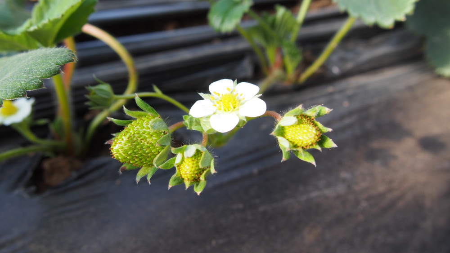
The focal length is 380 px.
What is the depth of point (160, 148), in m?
0.13
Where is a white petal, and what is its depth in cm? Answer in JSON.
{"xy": [224, 122], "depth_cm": 12.3}
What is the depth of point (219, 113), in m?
0.13
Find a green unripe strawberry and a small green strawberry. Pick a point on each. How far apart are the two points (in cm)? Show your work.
Green unripe strawberry: at (302, 132), depth ≈ 12.0 cm
Small green strawberry: at (141, 141), depth ≈ 12.5 cm
Gap across the image ≈ 5.2 cm
Depth gap = 12.5 - 12.0 = 0.5 cm
Total distance = sqrt(gap across the image^2 + depth gap^2) = sqrt(5.2^2 + 0.5^2) = 5.2 cm
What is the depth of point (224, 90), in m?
0.13
